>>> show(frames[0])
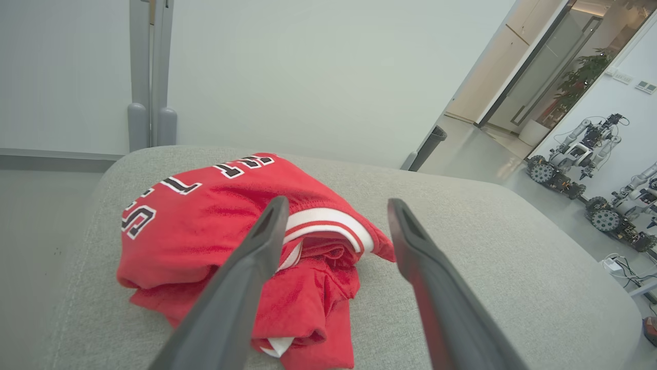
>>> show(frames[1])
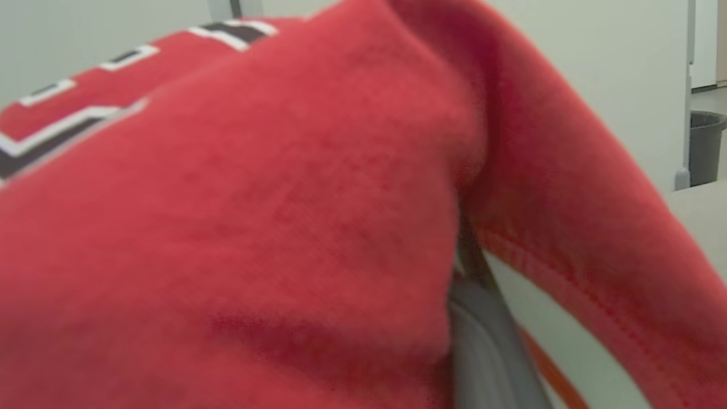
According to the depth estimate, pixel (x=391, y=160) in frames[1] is 0.071 m from the camera.
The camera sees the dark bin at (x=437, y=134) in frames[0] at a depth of 1.195 m.
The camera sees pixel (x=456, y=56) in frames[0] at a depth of 0.875 m.
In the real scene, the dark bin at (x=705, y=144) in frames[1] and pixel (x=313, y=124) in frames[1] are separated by 1.513 m, point to point.
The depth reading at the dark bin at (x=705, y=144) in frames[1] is 1.266 m.
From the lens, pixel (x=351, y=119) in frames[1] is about 0.069 m away.
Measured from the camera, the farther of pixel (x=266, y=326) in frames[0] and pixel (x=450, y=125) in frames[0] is pixel (x=450, y=125) in frames[0].
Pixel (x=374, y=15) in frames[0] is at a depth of 0.682 m.
